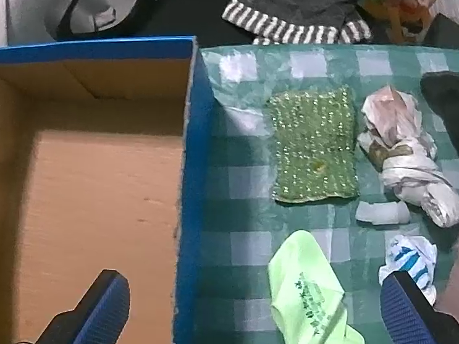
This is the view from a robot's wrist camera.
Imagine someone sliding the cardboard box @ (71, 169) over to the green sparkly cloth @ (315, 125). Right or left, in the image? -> Right.
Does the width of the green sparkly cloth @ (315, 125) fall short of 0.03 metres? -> No.
